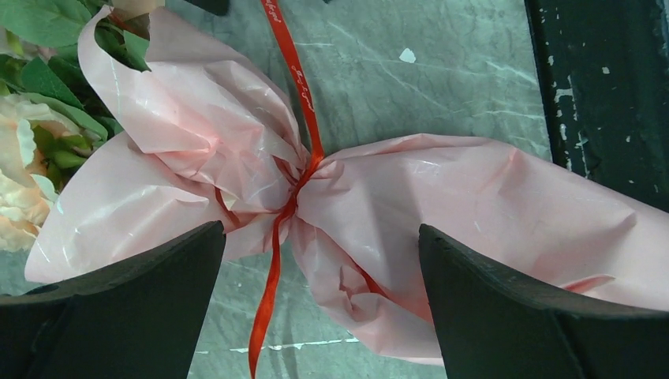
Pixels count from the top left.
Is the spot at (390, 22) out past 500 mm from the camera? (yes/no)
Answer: no
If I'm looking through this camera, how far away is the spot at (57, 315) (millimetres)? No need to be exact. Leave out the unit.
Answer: 61
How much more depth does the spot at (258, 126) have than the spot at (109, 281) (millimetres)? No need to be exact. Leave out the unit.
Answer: 94
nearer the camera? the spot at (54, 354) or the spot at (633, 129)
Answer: spot at (54, 354)
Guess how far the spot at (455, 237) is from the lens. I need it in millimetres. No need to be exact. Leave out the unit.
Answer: 154
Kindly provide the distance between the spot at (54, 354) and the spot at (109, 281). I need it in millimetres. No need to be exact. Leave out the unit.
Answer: 24
